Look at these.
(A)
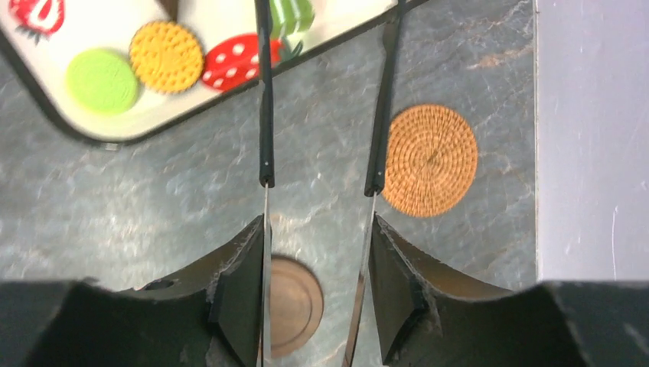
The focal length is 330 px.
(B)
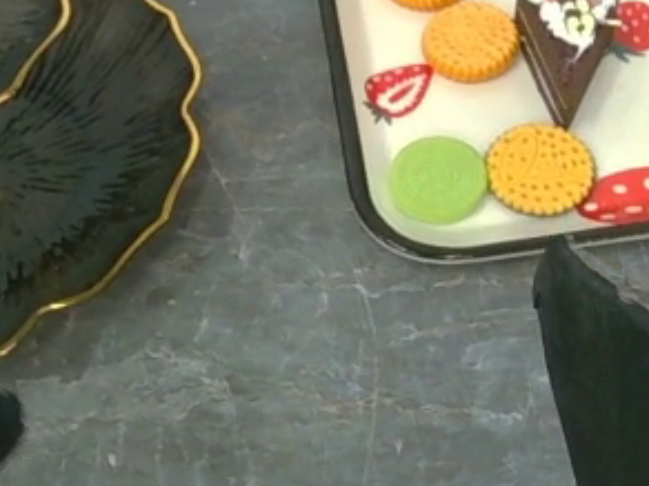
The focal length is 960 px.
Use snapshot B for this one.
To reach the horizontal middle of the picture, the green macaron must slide left.
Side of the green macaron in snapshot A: left.
